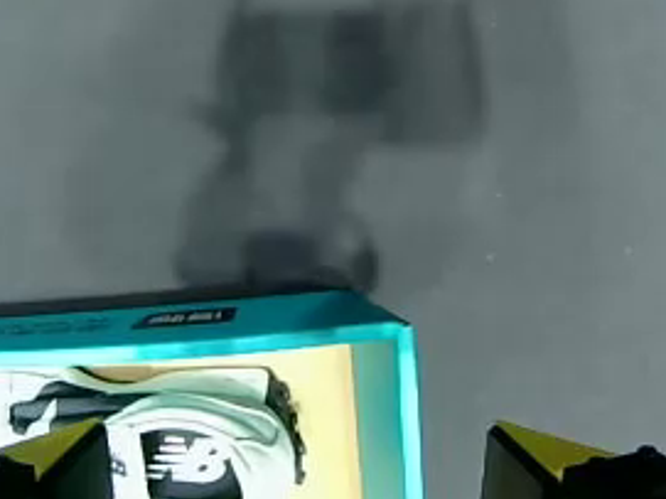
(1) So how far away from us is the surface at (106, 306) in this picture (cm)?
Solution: About 35 cm
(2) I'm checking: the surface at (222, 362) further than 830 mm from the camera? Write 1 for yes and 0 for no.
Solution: 0
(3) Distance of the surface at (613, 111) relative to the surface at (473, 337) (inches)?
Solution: About 9 in
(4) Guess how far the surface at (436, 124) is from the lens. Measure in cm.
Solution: About 37 cm
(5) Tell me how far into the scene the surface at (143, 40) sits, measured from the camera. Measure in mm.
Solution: About 343 mm
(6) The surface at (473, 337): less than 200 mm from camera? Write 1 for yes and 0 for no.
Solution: 0
